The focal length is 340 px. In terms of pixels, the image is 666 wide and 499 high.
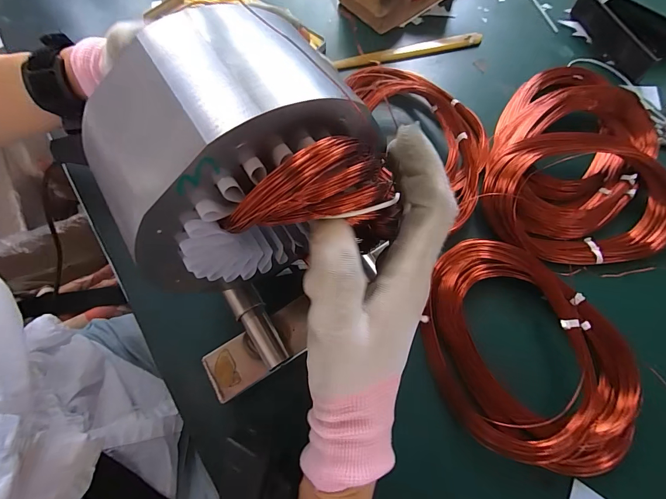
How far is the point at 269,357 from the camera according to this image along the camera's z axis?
24.0 cm

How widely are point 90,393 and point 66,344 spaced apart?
9.7 centimetres

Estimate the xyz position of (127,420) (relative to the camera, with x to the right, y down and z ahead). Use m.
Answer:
(-0.207, 0.173, 0.345)

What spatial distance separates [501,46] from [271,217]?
16.30 inches

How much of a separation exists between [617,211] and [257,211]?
33.8 cm

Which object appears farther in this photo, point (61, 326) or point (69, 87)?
point (61, 326)

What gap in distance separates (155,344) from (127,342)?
0.630 ft

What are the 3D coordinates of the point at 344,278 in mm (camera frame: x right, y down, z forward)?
(5, 12, 139)

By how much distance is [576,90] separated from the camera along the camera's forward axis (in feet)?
1.119

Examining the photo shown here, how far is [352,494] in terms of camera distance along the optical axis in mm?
161

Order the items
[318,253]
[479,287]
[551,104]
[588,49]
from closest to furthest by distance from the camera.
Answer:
[318,253] → [479,287] → [551,104] → [588,49]

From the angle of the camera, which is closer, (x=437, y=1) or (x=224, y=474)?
(x=224, y=474)

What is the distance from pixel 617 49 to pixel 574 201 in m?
0.216

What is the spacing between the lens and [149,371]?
426mm

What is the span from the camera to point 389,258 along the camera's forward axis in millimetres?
165

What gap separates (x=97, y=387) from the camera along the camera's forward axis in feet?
1.163

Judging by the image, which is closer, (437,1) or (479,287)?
(479,287)

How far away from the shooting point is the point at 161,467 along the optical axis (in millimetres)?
354

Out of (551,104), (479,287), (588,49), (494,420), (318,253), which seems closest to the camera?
(318,253)

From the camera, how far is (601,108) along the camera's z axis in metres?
0.340

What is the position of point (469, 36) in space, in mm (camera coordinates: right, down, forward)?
(163, -255, 411)

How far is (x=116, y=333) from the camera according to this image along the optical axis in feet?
1.489

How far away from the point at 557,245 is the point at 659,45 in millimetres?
283
